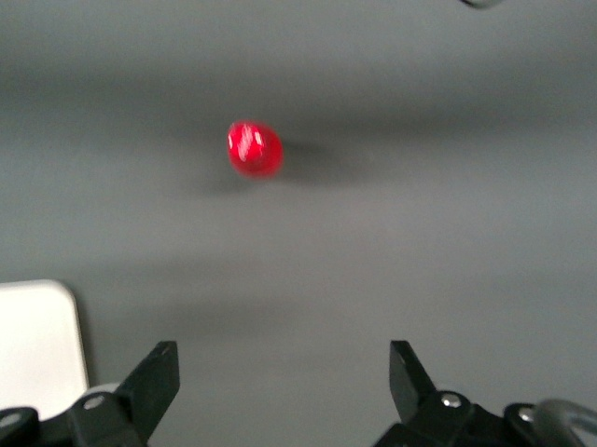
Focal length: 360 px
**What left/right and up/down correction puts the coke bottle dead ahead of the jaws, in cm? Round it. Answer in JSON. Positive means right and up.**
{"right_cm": -3, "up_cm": 9}

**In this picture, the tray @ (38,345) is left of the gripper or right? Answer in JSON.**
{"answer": "left"}

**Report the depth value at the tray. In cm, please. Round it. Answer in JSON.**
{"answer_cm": 44}

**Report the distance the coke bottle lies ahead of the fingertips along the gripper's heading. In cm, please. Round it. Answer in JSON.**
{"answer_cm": 13}

